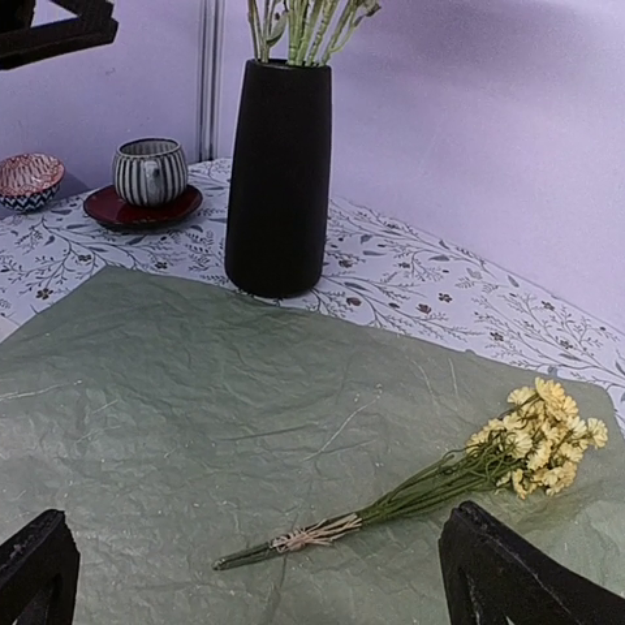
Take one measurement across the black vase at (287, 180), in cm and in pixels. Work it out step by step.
Real span ≈ 8.5 cm
Edge pixels: (232, 176), (328, 183)
Span in the image = √((328 - 232)² + (183 - 176)²) = 96 px
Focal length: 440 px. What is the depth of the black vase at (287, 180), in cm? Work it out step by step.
Depth = focal length × real span / span in the image = 440 × 8.5 / 96 = 39.0 cm
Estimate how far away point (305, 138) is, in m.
0.34
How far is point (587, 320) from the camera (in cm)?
42.7
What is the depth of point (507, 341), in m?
0.39
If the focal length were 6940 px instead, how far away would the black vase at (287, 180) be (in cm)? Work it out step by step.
Depth = focal length × real span / span in the image = 6940 × 8.5 / 96 = 614.5 cm
